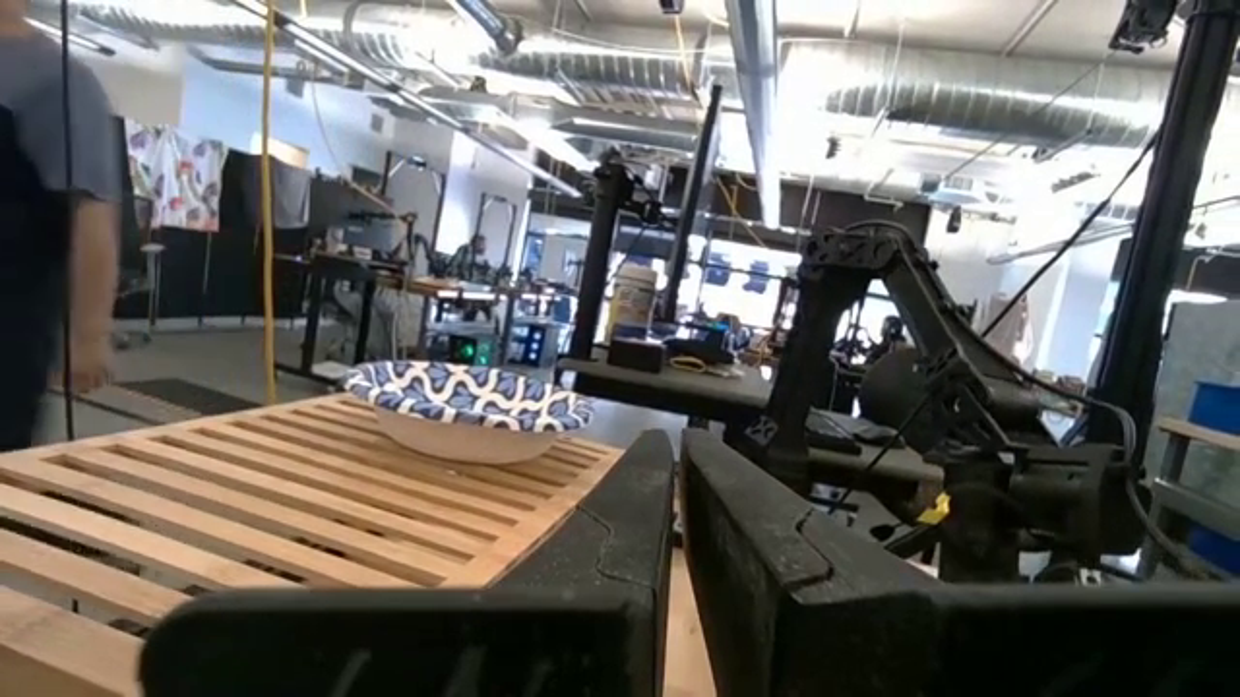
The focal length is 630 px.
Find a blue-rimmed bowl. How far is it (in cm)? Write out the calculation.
Position in the image: (471, 415)
Edge pixels: (370, 403), (582, 427)
Size in pixels = sqrt((582 - 370)^2 + (427 - 403)^2) = 213 px
True size: about 13.7 cm
Distance = focal length * true size / size in pixels = 630 * 13.7 / 213 = 40.5 cm
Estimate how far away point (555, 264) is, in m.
4.781
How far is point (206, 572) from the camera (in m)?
0.242
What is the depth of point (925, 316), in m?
0.587
